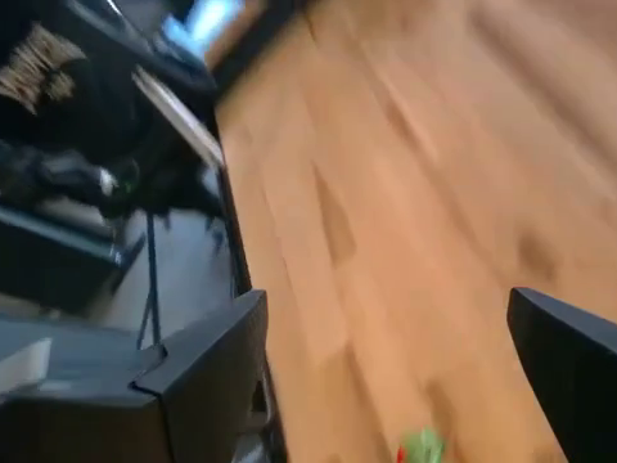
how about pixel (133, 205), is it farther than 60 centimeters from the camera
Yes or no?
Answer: Yes
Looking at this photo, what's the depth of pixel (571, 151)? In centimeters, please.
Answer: Depth: 26 centimeters.
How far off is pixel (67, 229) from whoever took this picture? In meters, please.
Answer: That's 2.60 meters.
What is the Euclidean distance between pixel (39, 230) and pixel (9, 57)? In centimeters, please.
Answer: About 170 centimeters.
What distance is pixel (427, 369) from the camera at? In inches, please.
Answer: Estimated at 11 inches.
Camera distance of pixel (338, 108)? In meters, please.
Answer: I'd estimate 0.44 meters.
